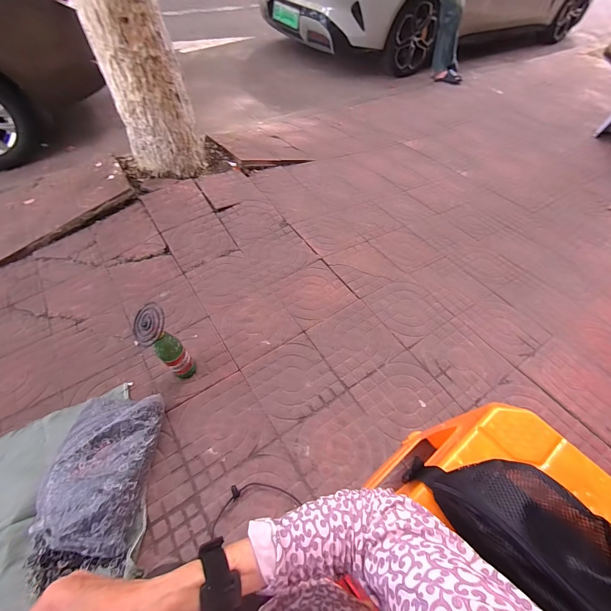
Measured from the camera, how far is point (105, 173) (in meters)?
1.478

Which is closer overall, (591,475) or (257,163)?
(591,475)

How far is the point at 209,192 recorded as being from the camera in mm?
1394

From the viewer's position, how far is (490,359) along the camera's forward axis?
39.35 inches

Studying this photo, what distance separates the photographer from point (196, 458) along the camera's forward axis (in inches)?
32.30

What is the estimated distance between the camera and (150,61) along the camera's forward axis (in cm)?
120.0

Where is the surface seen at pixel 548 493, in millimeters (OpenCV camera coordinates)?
(280, 216, 355)

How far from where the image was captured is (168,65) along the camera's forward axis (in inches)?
49.14

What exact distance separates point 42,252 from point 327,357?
1.203 metres

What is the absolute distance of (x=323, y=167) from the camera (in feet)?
5.530

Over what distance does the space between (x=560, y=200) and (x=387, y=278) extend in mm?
1152

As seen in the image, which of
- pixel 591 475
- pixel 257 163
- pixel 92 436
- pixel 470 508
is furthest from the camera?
pixel 257 163

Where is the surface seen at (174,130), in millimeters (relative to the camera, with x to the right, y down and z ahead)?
(-572, -766, 1359)

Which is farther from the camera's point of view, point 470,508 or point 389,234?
point 389,234

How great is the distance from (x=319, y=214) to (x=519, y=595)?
4.433 ft

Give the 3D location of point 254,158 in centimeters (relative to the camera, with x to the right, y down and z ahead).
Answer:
(-26.4, -76.1, 160.5)

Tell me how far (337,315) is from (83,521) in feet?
2.757

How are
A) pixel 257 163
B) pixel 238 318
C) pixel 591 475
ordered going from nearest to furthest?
1. pixel 591 475
2. pixel 238 318
3. pixel 257 163

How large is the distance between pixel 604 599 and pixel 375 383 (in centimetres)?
65.8

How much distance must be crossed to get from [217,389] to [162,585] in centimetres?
67.4

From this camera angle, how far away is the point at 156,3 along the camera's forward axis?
1.139m

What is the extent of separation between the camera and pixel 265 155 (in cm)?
167.1

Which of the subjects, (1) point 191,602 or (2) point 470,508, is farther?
(2) point 470,508
